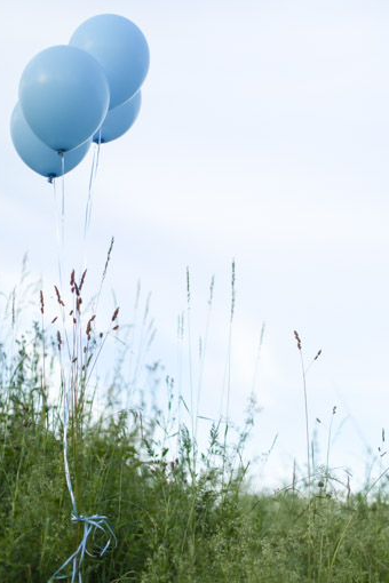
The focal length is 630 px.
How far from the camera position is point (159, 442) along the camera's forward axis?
3.45 metres

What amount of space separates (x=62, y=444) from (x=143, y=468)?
540mm

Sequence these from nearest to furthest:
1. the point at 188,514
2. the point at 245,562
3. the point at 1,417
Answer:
the point at 245,562
the point at 188,514
the point at 1,417

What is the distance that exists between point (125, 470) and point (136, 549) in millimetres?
698

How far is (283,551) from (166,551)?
0.53 metres

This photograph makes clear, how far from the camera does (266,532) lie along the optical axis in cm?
372

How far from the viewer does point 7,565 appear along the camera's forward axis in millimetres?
2550

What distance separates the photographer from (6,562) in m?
2.51

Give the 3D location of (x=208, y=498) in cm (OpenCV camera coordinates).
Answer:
(8, 113, 339)

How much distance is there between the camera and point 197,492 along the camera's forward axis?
3.36m

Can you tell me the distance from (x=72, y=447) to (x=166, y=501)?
583 mm

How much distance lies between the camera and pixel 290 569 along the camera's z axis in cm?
281

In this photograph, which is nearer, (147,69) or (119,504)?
(119,504)

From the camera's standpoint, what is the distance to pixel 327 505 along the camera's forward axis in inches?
138

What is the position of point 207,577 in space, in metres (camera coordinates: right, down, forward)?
(0.06, 1.21, 2.64)

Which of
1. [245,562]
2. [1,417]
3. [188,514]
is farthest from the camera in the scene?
[1,417]

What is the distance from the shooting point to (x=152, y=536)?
290 cm

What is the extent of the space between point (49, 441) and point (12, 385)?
658 millimetres

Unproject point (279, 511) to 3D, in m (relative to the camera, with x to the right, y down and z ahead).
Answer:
(0.56, 1.46, 4.14)

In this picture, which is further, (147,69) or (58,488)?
(147,69)

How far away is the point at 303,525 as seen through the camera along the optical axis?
3.23m

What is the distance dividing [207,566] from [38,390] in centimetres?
178

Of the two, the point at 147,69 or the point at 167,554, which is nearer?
the point at 167,554
